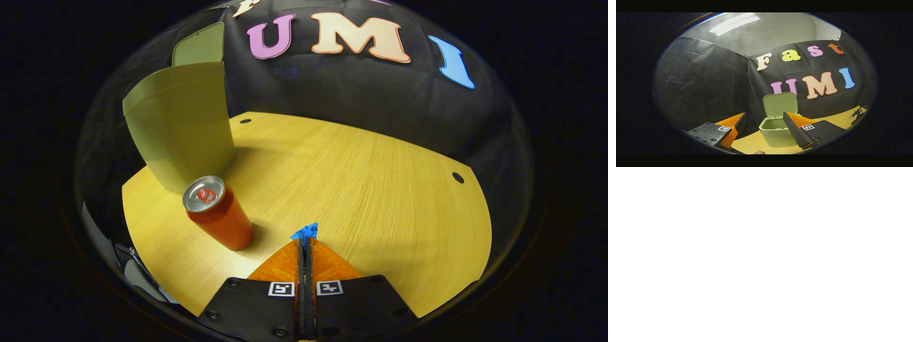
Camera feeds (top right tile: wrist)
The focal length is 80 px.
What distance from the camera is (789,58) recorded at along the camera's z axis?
2.769 ft

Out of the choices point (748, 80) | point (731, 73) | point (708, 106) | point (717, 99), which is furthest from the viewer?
point (748, 80)

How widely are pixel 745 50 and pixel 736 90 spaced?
3.735 feet

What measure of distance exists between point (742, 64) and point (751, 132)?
122.0 centimetres

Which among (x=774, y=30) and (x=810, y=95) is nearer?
(x=810, y=95)

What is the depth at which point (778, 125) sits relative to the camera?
37.5cm

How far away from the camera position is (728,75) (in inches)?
32.23

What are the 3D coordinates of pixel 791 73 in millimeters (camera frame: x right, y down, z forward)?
(306, -142, 785)

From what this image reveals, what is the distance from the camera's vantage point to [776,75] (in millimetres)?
880

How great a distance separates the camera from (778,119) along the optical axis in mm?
378

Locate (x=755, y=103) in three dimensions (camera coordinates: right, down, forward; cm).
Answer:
(-12.8, 30.6, 98.7)

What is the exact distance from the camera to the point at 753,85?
41.72 inches

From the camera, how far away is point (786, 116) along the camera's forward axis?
0.124 m

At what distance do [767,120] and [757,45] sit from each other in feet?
5.102

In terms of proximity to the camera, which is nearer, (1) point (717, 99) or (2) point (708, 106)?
(2) point (708, 106)

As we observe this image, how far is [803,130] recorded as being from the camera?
6.3 centimetres

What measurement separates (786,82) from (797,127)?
29.33 inches

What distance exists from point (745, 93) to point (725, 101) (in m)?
0.360

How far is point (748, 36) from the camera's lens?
138.7cm

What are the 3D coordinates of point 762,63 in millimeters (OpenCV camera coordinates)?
(-33, -359, 1062)

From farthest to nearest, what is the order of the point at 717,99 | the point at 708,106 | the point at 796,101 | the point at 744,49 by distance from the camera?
the point at 744,49 > the point at 717,99 > the point at 708,106 > the point at 796,101

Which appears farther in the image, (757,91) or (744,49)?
(744,49)

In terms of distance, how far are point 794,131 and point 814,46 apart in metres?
1.095
